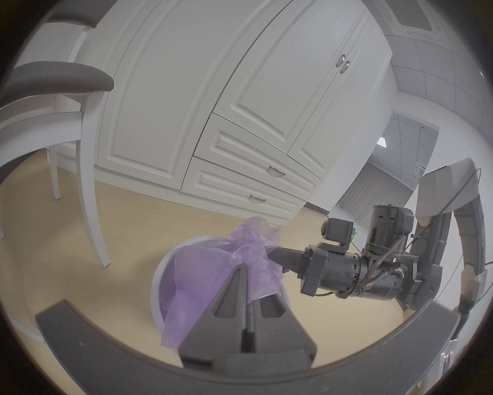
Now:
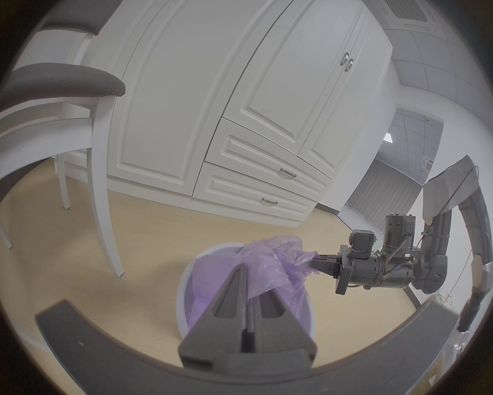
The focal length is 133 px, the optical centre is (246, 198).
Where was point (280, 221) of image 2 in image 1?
[268, 218]
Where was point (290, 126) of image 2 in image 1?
[280, 124]
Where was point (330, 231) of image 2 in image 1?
[318, 231]
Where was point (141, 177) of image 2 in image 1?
[130, 169]
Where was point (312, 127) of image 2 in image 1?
[303, 127]
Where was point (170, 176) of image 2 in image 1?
[159, 169]
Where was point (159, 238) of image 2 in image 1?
[146, 231]
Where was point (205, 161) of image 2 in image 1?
[194, 156]
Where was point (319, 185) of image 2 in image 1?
[308, 185]
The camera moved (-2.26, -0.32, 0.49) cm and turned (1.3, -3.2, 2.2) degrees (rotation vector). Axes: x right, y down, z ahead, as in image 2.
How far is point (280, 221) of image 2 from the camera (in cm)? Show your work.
In image 1: (268, 218)
Lens distortion: small
Without the rotation = (268, 218) rotated by (-1.3, 3.2, -2.2) degrees = (277, 220)
Disparity in x = 277 - 280 = -3 px, too small to triangulate
Estimated depth ≈ 87.7 cm
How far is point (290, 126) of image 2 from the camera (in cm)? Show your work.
In image 1: (280, 124)
Lens distortion: too large to triangulate
Estimated depth ≈ 52.6 cm
